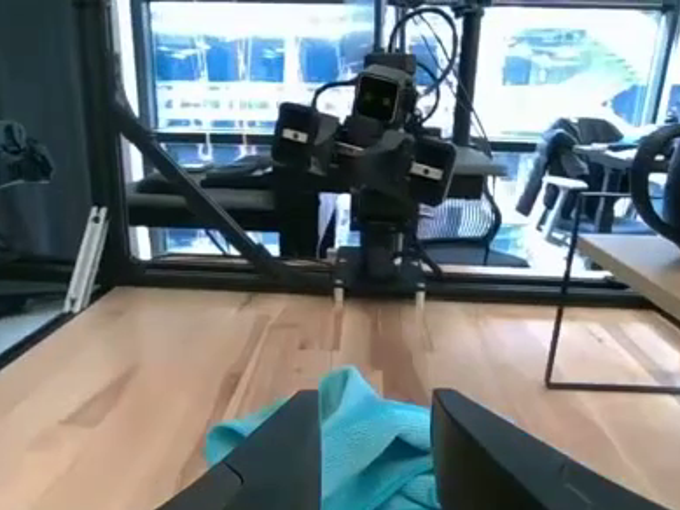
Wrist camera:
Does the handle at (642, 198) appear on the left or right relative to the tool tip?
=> right
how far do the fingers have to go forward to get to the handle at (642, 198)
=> roughly 31.5cm
